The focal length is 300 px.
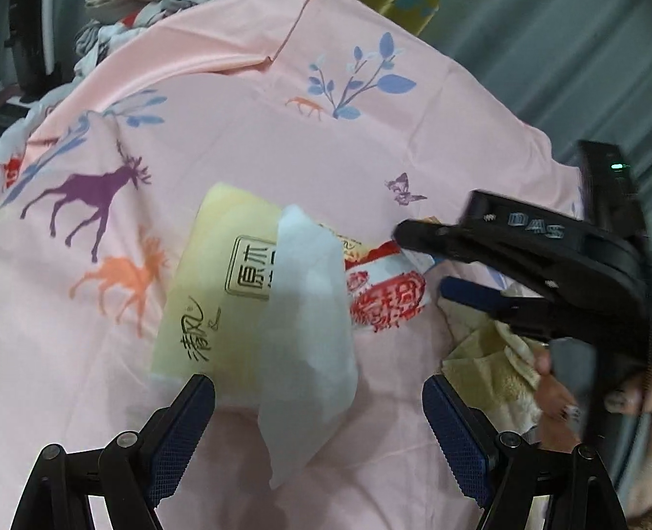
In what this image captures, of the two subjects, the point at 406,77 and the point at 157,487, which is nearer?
the point at 157,487

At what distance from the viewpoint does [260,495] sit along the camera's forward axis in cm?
12.6

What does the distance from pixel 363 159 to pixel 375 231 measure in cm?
13.1

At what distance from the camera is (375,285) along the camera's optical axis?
183mm

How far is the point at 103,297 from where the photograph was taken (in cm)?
14.3

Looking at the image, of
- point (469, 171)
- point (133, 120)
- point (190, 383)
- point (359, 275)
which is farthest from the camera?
point (469, 171)

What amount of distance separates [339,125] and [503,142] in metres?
0.334

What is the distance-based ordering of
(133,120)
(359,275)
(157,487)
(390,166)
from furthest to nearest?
(390,166), (133,120), (359,275), (157,487)

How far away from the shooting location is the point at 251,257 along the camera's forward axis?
147 millimetres

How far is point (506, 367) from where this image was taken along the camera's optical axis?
0.734ft

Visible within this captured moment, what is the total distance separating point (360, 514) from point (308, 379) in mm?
111

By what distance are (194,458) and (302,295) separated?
0.344 feet

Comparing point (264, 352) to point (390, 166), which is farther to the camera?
point (390, 166)

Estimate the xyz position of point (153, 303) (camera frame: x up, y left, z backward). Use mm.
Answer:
(-21, 102, -157)

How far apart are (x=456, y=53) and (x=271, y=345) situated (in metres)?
0.979

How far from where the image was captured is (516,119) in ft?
1.627

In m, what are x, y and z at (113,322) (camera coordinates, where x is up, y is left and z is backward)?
(-0.030, 0.121, -0.139)

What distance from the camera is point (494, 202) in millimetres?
110

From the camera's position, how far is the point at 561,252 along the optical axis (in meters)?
0.088

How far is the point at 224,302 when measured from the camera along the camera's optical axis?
0.419ft

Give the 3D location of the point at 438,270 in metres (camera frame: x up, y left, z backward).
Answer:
(-0.004, -0.127, -0.326)

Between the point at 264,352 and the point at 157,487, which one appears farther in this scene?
the point at 264,352

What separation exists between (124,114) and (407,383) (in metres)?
0.367
